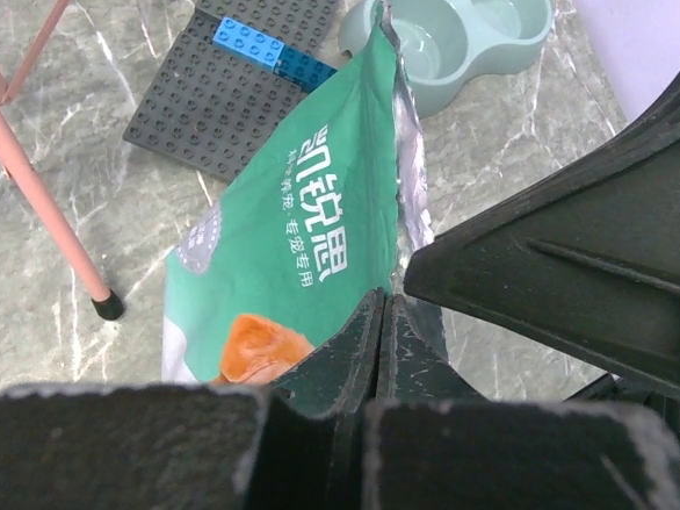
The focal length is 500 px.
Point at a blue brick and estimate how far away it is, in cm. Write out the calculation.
Location: (251, 43)
Opposite edges: (218, 28), (279, 57)
Apparent span = √((279 - 218)² + (57 - 28)²) = 68 px
Physical span ≈ 6.5 cm
Depth = focal length · physical span / apparent span = 500 · 6.5 / 68 = 47.8 cm
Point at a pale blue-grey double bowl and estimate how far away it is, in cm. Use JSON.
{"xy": [472, 20], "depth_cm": 60.0}
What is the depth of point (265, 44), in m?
0.513
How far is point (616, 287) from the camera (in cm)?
12.7
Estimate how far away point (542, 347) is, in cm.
59.4
